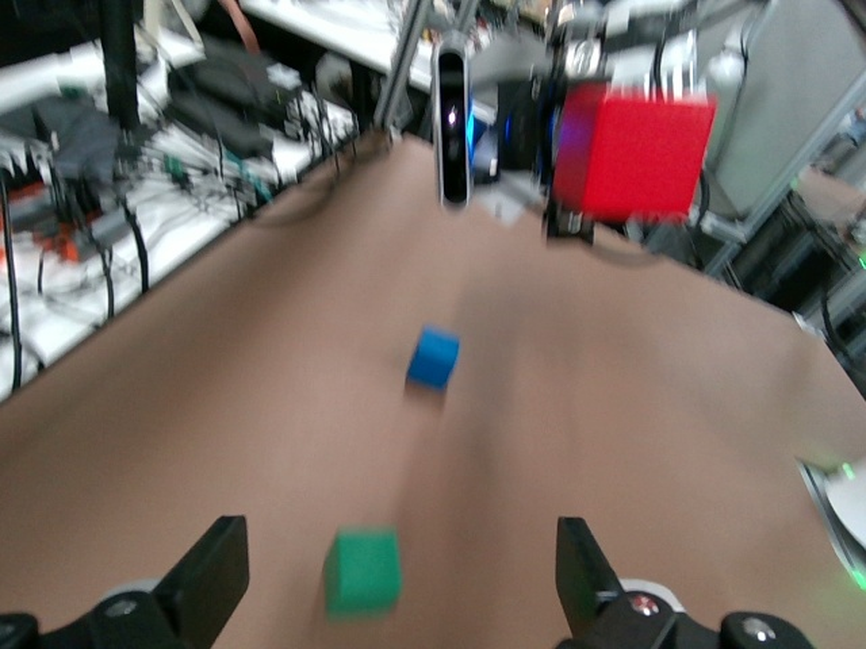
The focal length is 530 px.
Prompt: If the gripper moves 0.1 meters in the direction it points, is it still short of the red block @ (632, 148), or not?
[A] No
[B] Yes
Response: [A]

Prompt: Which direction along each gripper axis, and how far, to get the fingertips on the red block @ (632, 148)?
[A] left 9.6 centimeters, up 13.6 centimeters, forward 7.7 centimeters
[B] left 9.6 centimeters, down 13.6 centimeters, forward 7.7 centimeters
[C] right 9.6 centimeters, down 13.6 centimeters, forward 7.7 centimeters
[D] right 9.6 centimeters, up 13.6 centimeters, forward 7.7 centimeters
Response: [D]

